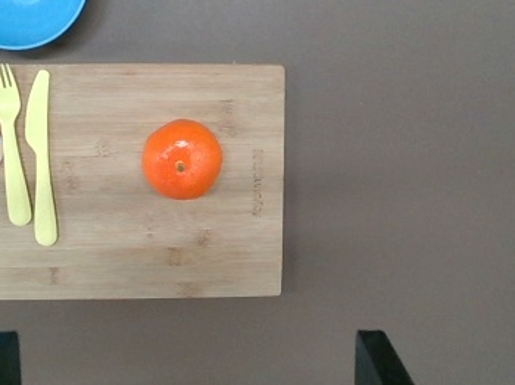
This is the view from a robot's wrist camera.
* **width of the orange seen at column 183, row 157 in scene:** 0.072 m
